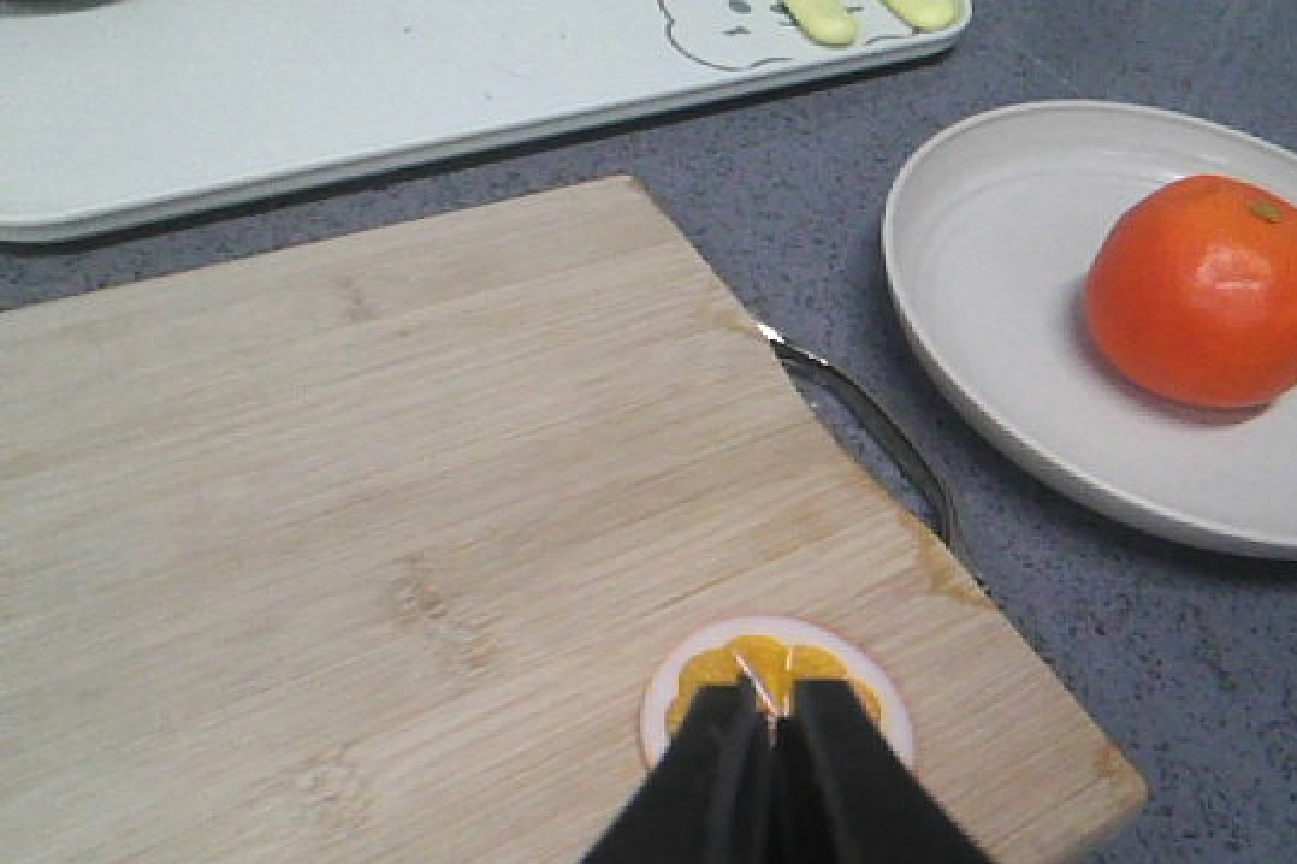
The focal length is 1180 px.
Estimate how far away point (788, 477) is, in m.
0.300
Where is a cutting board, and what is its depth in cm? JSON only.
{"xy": [371, 513], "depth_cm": 27.4}
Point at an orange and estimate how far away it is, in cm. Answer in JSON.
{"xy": [1216, 280], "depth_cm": 33.1}
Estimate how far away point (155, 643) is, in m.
0.245
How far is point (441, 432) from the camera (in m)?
0.293
